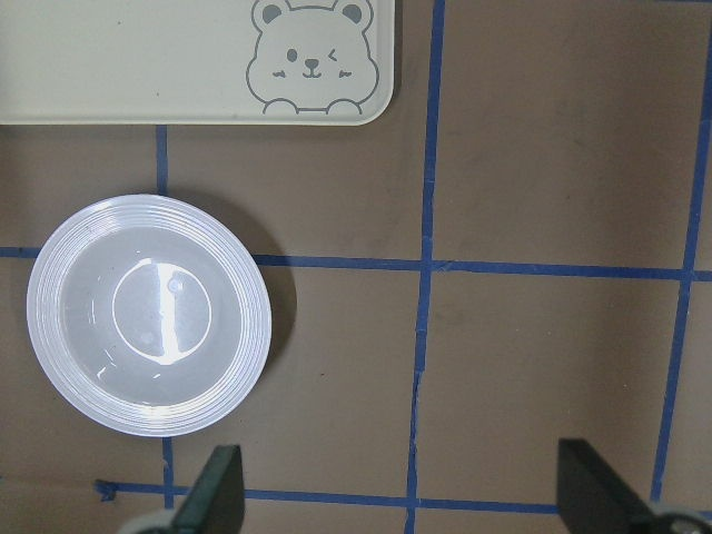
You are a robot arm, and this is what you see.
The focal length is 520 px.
- Compute the depth of the surface at [253, 229] in camera coordinates. Round it. Use a full sentence.
- The distance from the camera to the surface at [253, 229] is 48 centimetres.
- In this photo, does the surface at [693, 70] lie less than 70 centimetres from the point the shot was taken from? True or false?
- true
- Along the viewing direction, how far away is the surface at [284, 228]? Round it. Use a full sentence.
- From where the picture was taken, the surface at [284, 228] is about 48 centimetres away.
- depth from camera for the surface at [514, 114]
Round it. Use a full sentence.
- The surface at [514, 114] appears at a camera distance of 45 centimetres.
